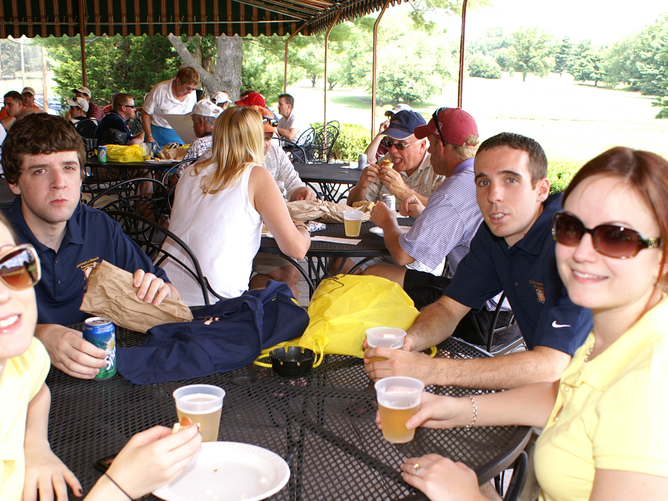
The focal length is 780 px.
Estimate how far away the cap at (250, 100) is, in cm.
670.0
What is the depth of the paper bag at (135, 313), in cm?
186.0
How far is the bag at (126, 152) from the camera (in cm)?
643.6
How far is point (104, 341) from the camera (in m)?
1.630
